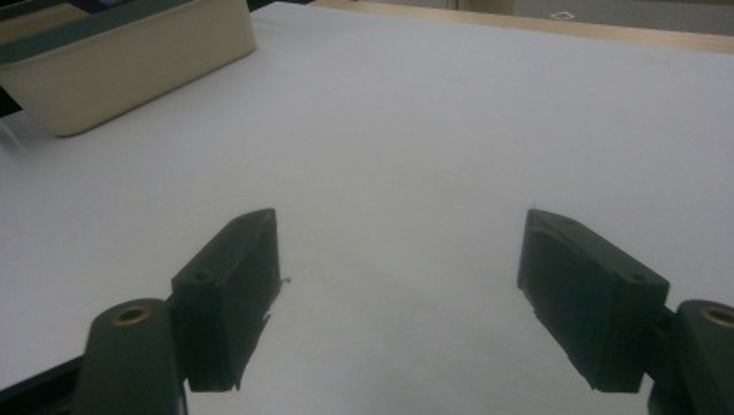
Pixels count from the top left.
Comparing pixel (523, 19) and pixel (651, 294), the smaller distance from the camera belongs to pixel (651, 294).
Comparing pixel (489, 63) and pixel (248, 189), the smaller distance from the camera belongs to pixel (248, 189).
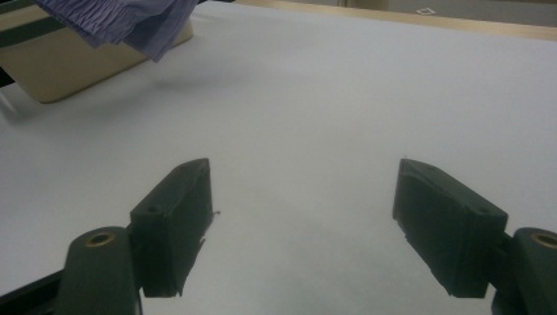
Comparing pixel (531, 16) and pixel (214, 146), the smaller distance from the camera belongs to pixel (214, 146).
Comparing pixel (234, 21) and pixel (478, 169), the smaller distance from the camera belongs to pixel (478, 169).
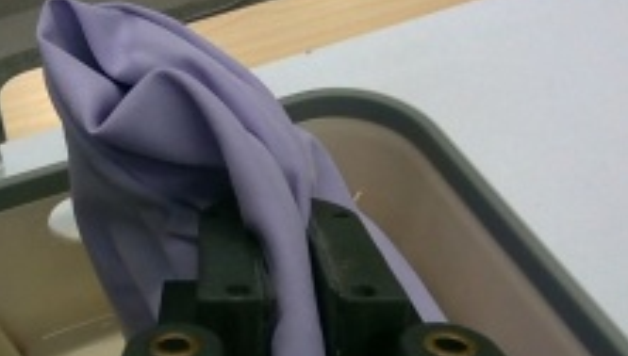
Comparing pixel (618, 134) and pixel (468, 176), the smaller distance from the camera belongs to pixel (468, 176).
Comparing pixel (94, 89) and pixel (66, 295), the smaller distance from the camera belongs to pixel (94, 89).
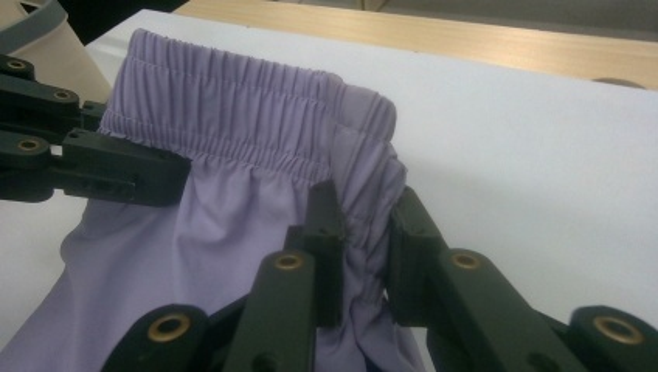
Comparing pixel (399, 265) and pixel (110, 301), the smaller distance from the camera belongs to pixel (399, 265).
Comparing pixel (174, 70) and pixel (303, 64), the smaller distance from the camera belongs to pixel (174, 70).
